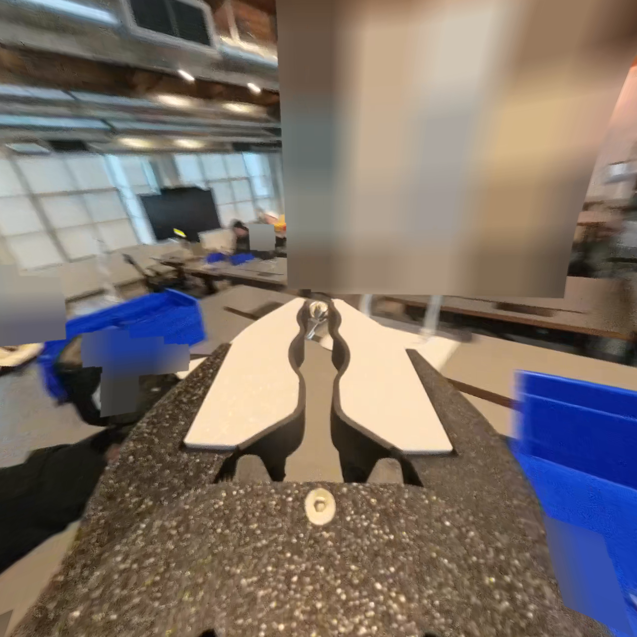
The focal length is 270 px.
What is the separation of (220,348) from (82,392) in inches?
9.80

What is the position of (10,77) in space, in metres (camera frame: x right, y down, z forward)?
(-3.447, -2.701, 2.990)

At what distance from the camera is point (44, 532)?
28.3cm

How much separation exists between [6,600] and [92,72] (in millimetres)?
5336

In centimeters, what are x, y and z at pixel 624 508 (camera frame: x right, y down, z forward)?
(27.2, 16.9, 23.8)

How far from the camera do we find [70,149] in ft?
15.650

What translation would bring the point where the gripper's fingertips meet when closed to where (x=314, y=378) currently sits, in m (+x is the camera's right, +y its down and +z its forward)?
(-0.007, 0.115, 0.321)

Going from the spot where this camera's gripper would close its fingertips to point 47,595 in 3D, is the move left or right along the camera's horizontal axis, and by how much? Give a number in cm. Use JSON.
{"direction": "left", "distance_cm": 4.2}

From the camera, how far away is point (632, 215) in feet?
5.860

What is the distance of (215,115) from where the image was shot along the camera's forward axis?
4640mm

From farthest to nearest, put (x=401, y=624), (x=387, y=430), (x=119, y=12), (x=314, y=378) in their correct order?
(x=119, y=12) → (x=314, y=378) → (x=387, y=430) → (x=401, y=624)

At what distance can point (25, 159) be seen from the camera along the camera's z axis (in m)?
4.642

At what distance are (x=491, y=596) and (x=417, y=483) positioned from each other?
0.019m

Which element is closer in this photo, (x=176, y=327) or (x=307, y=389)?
(x=307, y=389)

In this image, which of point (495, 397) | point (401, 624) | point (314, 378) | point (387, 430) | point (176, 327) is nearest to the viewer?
point (401, 624)

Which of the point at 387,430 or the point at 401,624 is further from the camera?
the point at 387,430

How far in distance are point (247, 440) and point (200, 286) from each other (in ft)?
17.174

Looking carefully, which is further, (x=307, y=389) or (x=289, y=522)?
(x=307, y=389)

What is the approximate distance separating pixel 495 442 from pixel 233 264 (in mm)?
3885

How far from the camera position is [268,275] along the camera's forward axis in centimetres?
289.7

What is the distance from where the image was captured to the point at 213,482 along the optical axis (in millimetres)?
56

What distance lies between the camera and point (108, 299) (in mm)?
2240

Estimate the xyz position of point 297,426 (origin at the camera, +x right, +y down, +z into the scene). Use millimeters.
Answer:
(-6, 29, 72)

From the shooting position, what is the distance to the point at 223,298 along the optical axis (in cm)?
92.0

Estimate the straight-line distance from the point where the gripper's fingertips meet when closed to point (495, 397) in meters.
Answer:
0.360

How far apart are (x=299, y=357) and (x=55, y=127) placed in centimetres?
586.4

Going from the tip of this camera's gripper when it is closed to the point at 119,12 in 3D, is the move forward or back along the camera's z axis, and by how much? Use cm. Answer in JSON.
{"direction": "forward", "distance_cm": 166.0}
